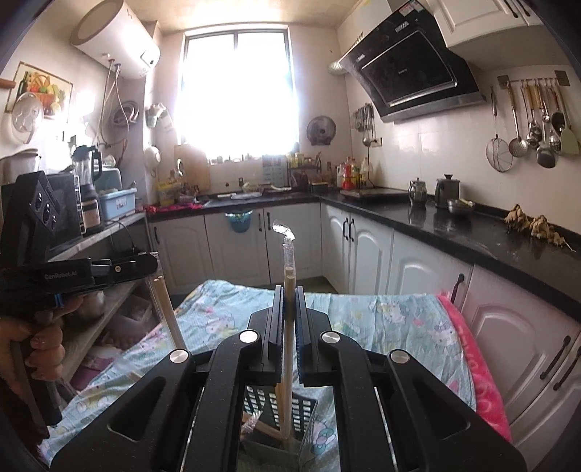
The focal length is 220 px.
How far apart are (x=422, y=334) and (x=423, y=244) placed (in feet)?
1.152

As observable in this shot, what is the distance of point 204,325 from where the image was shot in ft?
1.746

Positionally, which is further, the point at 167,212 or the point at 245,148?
the point at 245,148

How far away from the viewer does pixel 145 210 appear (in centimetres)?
136.4

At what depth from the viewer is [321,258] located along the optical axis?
1.758 metres

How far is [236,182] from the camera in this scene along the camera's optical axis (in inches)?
79.02

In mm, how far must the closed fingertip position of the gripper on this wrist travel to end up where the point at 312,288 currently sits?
1590

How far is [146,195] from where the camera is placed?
5.203ft

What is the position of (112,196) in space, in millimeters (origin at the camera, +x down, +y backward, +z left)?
(-244, -976, 1024)

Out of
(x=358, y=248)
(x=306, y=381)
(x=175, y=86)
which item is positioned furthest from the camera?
(x=175, y=86)

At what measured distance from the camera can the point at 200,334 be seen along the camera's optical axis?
0.499m

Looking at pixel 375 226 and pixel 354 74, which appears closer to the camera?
pixel 375 226

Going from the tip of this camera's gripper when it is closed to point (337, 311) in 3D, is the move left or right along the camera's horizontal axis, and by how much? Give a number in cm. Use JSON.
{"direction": "right", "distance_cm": 12.7}

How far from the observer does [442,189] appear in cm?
93.2

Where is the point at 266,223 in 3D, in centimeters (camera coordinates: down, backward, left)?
(-10.4, -158.4, 16.0)

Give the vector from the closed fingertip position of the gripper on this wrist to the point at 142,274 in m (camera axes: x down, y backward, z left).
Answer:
(-0.004, -0.040, 0.133)

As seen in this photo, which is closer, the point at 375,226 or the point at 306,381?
the point at 306,381

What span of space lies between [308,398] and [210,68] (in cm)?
260.5

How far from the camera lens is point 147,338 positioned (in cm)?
46.2

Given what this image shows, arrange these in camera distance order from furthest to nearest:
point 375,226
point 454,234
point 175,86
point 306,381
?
point 175,86
point 375,226
point 454,234
point 306,381

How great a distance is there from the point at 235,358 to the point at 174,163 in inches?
84.50

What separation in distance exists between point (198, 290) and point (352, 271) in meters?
0.890

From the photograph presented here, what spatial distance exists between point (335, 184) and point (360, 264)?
3.543 ft

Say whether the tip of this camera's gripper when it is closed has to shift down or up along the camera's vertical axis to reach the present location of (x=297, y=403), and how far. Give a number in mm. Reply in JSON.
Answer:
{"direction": "down", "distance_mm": 164}

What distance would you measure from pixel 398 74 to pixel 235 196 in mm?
1484

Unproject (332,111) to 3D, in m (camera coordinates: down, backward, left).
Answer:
(-1.287, -1.976, -0.446)

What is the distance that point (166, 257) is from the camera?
149.6cm
